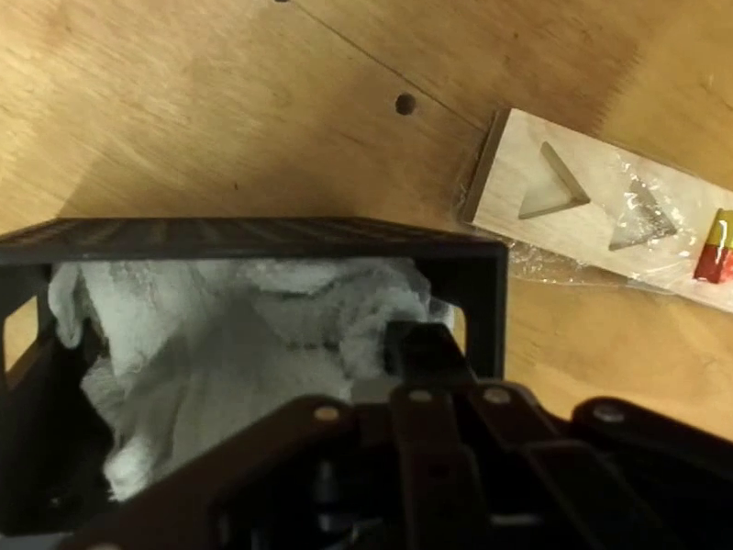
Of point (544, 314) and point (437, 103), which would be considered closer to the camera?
point (437, 103)

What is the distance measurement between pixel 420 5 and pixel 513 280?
5.18 inches

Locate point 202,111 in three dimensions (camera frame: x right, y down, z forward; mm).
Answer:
(-69, -68, 276)

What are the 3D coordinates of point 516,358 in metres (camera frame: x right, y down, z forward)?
(0.072, 0.040, 0.334)

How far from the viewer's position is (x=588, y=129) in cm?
32.6

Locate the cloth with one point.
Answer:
(240, 353)

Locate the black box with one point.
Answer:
(232, 237)

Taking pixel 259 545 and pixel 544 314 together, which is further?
pixel 544 314

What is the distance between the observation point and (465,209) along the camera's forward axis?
306mm

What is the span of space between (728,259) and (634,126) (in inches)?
2.92

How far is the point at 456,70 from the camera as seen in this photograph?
304 millimetres

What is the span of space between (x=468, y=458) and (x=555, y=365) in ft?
0.82

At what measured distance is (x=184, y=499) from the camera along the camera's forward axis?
0.311 feet

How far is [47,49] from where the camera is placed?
10.07 inches

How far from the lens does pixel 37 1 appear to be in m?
0.25

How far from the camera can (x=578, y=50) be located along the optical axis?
319 millimetres

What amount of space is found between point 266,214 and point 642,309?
0.19m

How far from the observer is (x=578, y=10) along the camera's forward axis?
12.42 inches

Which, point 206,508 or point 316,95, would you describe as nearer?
point 206,508
